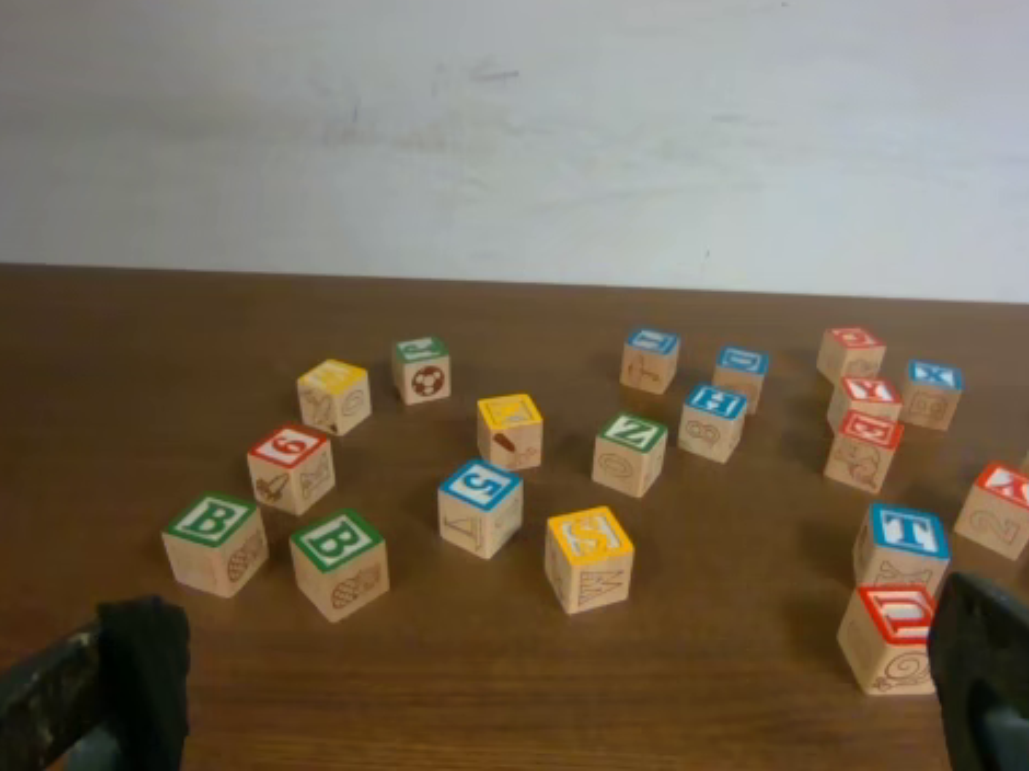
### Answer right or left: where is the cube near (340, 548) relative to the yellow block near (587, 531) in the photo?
Left

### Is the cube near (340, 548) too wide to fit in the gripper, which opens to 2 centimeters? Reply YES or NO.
YES

